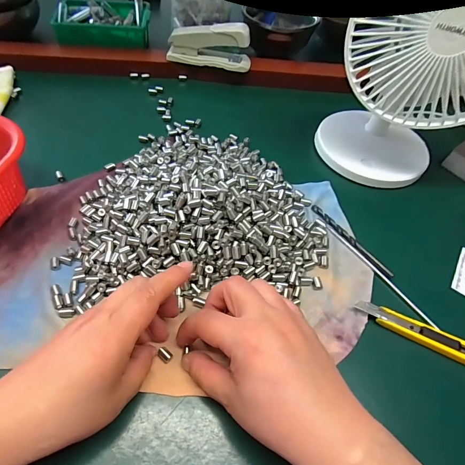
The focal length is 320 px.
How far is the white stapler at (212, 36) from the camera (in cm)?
47.2
